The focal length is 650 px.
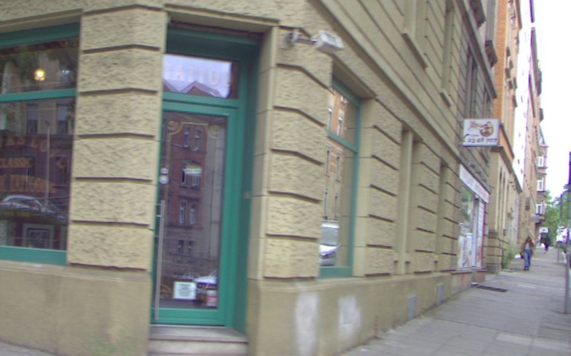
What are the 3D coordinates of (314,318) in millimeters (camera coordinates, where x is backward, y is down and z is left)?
(-6666, 1366, -283)

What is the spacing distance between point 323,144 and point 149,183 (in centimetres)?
202

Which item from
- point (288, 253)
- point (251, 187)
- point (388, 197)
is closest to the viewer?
point (288, 253)

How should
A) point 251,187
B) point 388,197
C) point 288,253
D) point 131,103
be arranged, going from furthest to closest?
point 388,197
point 251,187
point 288,253
point 131,103

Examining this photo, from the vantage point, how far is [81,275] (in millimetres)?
5613

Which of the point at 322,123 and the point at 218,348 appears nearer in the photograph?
the point at 218,348

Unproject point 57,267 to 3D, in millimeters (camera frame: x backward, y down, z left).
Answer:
(-5876, 808, 2136)

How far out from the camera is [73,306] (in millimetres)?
5575

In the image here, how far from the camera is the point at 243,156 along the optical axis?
21.9 feet

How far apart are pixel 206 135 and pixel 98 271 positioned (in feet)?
17.5

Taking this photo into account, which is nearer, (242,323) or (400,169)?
(242,323)

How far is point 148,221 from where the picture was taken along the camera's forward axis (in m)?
5.64

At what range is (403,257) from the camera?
1120 cm

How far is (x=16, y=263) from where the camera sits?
5990 mm

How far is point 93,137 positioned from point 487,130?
43.1ft

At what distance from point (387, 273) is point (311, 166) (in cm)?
396

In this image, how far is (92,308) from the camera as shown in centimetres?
549

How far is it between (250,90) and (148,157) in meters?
1.51

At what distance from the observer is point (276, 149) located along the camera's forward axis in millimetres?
6148

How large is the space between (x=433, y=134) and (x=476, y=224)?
10115 mm

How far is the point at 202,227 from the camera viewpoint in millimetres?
10561

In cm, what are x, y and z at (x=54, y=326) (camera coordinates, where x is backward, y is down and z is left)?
(-563, 130, 209)

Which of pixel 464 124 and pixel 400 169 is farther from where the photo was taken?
pixel 464 124
